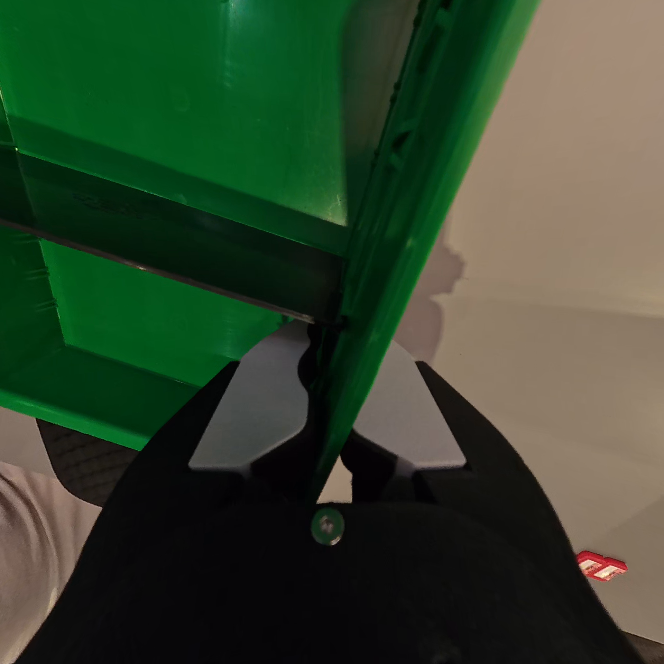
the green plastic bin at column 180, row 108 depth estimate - 13 centimeters
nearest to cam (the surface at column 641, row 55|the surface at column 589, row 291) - The surface at column 641, row 55
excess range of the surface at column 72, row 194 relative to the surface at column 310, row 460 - 4 centimeters
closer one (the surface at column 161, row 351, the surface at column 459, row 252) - The surface at column 459, row 252
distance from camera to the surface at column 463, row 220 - 13 centimeters
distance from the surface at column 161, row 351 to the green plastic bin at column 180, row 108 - 14 centimeters
